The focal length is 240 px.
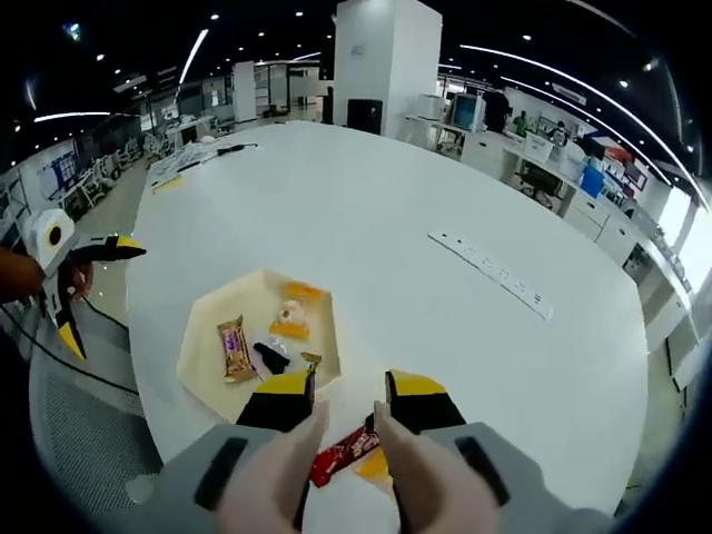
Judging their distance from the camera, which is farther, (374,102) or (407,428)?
(374,102)

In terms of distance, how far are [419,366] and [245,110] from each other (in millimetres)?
6705

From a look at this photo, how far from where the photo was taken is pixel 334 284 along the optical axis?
0.347 m

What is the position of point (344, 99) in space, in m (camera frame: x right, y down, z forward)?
(-0.120, -2.270, 2.549)

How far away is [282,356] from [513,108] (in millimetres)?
7304

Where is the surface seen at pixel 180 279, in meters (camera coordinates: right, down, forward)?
(-0.306, 0.020, 0.334)

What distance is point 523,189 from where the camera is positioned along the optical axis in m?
2.442

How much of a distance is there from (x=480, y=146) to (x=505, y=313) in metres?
2.094

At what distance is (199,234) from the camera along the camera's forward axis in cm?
42.9

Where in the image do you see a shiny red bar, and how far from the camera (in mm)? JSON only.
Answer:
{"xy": [343, 453], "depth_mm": 174}

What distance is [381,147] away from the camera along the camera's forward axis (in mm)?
923

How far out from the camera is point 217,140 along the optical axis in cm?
115.4

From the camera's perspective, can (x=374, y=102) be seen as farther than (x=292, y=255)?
Yes

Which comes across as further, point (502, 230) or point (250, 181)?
point (250, 181)

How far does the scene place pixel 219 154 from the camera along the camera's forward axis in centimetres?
87.4

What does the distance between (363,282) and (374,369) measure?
5.48 inches

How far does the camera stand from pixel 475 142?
174.6cm

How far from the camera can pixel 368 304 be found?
32.4 cm
